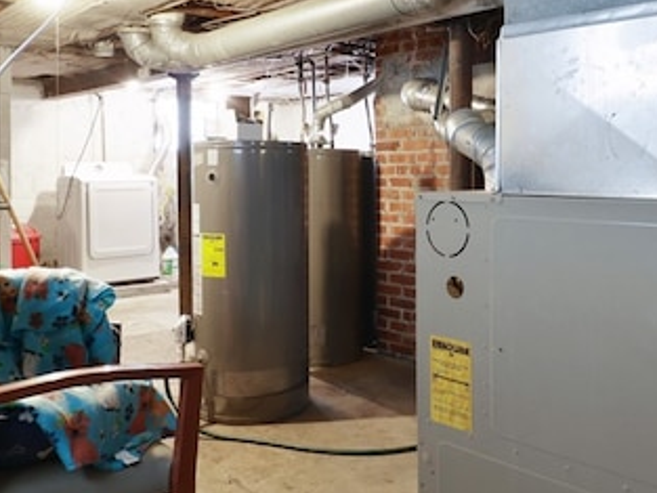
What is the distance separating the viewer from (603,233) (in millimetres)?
1294

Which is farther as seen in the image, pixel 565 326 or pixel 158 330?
pixel 158 330

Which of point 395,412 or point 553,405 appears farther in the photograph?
point 395,412

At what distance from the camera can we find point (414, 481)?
2.74 metres

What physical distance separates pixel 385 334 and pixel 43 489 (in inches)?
114

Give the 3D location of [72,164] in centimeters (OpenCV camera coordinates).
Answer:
(-272, -92, 769)

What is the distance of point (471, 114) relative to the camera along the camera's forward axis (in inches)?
94.5

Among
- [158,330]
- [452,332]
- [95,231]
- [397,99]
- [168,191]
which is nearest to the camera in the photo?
[452,332]

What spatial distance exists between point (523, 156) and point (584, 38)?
0.30 m

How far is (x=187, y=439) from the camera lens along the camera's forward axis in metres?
1.92

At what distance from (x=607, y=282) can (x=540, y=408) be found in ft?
1.11

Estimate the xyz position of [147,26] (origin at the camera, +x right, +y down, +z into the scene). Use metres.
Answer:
(-1.05, -1.32, 4.03)

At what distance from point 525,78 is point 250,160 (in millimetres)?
2140

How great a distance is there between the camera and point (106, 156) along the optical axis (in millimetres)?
7907

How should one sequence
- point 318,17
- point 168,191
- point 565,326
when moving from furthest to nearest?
point 168,191 → point 318,17 → point 565,326

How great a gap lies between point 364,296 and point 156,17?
2.14 metres

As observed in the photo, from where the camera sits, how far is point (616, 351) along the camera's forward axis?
1299 millimetres

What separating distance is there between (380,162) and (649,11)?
10.4 feet

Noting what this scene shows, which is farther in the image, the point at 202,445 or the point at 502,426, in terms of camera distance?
the point at 202,445

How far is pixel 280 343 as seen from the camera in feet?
11.5

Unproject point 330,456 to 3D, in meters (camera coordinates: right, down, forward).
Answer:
(0.03, 0.90, 3.05)

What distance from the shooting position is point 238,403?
349cm

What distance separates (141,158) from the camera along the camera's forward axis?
8.12 metres
